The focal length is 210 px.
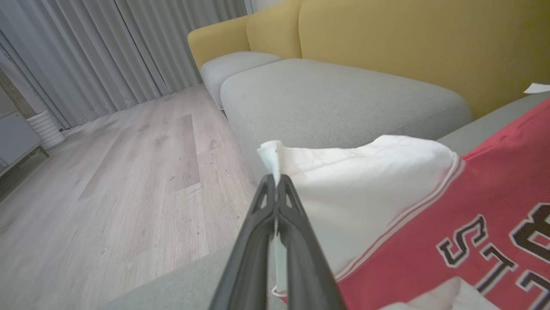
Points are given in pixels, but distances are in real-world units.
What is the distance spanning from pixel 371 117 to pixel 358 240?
419 millimetres

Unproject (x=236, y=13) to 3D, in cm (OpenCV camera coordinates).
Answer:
(-53.1, -208.9, 287.7)

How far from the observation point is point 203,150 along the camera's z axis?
132.7 centimetres

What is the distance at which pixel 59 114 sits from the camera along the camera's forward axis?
8.658 feet

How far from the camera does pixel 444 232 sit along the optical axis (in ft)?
0.637

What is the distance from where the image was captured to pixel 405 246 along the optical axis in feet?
0.622

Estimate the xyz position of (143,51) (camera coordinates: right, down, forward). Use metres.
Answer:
(-1.720, -1.470, 2.690)

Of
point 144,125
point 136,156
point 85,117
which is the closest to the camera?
point 136,156

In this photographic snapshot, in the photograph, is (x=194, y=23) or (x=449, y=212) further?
(x=194, y=23)

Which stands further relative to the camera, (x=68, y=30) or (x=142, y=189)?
(x=68, y=30)

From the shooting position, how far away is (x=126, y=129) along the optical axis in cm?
204.3

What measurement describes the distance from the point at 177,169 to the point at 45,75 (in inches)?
109.70

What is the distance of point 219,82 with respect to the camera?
57.31 inches

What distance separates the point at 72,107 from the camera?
8.721 ft

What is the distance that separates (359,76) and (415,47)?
192mm

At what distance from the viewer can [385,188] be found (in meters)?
0.150

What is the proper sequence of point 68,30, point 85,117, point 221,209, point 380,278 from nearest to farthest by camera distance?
point 380,278
point 221,209
point 68,30
point 85,117

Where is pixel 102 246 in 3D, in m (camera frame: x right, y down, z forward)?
(-0.700, 0.336, 0.830)

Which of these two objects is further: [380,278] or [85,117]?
[85,117]

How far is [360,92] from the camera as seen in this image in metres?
0.592

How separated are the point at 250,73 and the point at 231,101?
0.279 metres

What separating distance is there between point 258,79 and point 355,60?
0.449 metres

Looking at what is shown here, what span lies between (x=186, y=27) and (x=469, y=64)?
3181mm
